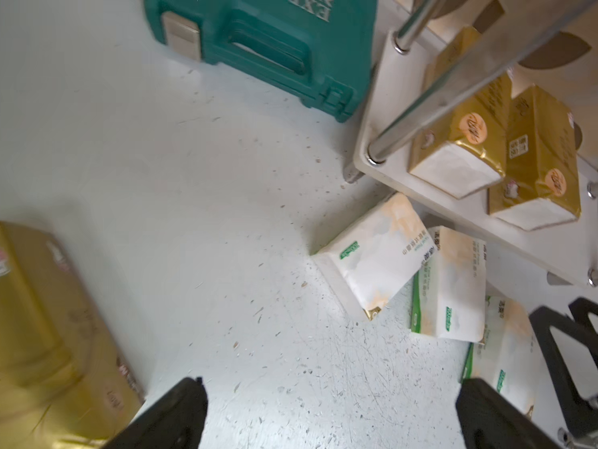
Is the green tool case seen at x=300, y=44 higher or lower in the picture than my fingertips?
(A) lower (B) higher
B
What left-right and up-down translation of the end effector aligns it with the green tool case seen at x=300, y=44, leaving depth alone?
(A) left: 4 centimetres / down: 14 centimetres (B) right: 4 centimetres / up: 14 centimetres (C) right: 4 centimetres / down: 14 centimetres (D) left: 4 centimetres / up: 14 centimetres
D
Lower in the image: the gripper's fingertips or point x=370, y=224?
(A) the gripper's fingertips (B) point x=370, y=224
A
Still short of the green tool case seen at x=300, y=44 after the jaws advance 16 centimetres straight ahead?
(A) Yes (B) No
A
